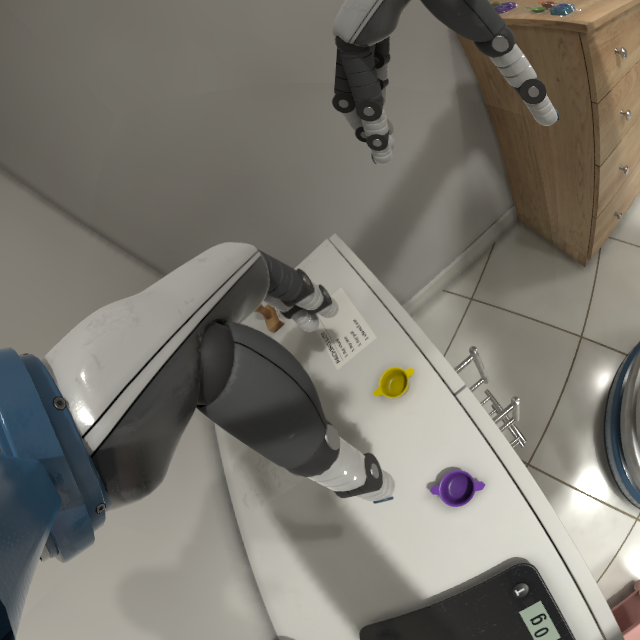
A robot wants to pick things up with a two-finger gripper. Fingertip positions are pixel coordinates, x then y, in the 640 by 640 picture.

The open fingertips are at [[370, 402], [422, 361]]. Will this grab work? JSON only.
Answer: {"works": true}

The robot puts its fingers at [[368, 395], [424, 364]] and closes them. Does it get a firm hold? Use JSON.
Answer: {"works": true}

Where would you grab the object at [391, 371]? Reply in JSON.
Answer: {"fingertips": [[384, 369], [397, 385]]}

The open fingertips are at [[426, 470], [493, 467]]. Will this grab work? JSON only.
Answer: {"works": false, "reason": "slips"}

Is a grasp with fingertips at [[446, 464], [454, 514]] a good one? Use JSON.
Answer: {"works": true}

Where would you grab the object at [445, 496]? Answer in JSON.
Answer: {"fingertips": [[451, 462], [467, 513]]}

